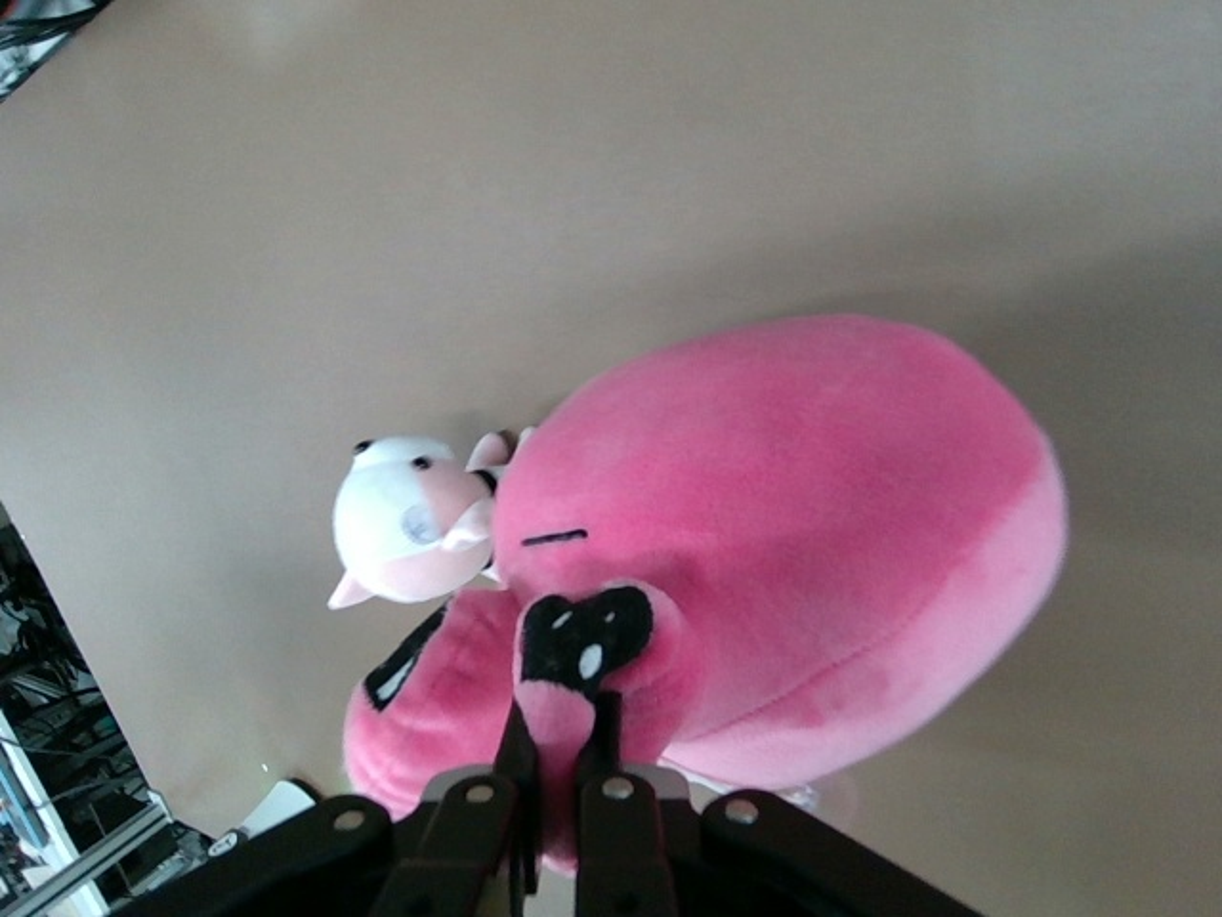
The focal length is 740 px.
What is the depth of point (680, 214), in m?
0.451
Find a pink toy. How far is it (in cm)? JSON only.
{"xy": [783, 530], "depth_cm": 19.3}
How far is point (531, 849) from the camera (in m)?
0.127
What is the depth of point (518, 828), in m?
0.114
